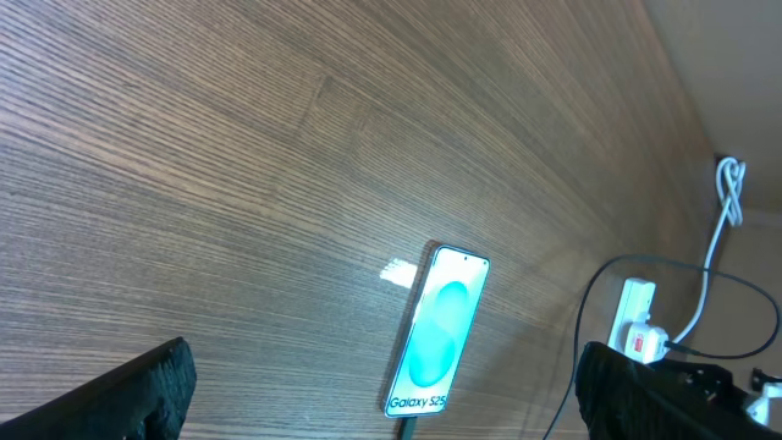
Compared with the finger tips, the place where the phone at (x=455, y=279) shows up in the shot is higher.
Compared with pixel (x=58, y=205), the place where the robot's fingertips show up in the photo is lower.
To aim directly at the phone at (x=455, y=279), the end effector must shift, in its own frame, down.
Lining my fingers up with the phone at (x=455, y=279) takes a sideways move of 2 in right.
